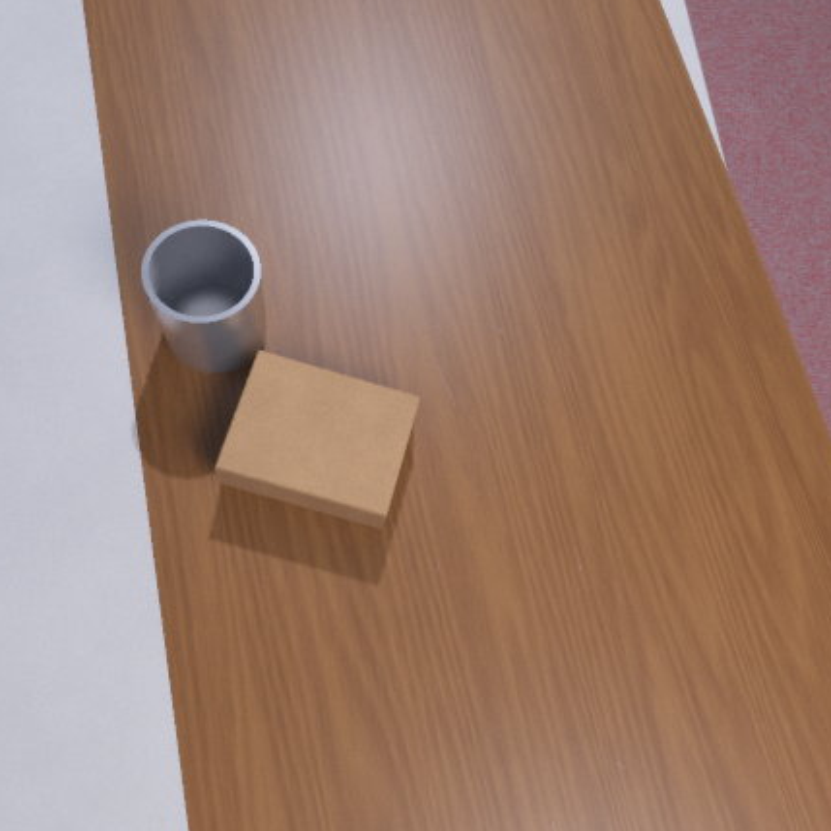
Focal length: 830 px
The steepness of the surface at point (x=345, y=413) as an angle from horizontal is 0 deg.
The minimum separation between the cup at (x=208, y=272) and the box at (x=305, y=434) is 0.8 centimeters.
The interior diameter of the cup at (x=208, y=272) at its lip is 4.3 centimeters.
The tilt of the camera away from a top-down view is 21 deg.
